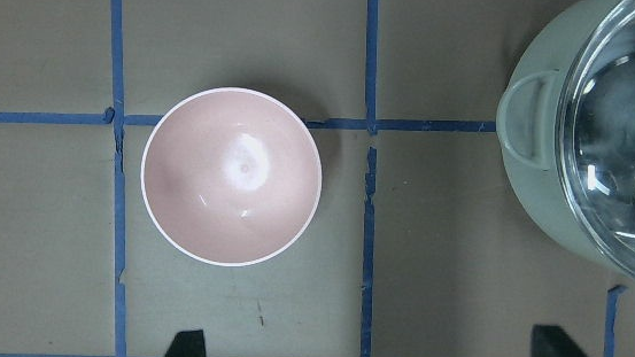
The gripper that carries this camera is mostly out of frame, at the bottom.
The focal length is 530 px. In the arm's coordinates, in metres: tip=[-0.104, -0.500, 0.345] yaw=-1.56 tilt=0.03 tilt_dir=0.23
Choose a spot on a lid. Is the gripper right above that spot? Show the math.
Lid: pixel (622, 117)
Going straight down, the gripper lands at: (338, 181)
Error right in the image ≈ 0.239 m
Error up in the image ≈ 0.060 m
Image right, in the arm's axes = (cos(yaw), sin(yaw)) = (cos(-1.56), sin(-1.56)) = (0.011, -1.000)
Image up, in the arm's axes = (-sin(yaw), cos(yaw)) = (1.000, 0.011)
Move = error right × image right + error up × image up = 0.239 × (0.011, -1.000) + 0.060 × (1.000, 0.011) = (0.063, -0.238) m
Target = tip + move = (-0.104, -0.500) + (0.063, -0.238) = (-0.041, -0.738) m
Distance to move = √(0.063² + (-0.238)²) = 0.246 m
Lined up (within 0.02 m)? 0.246 ≥ 0.02, so no
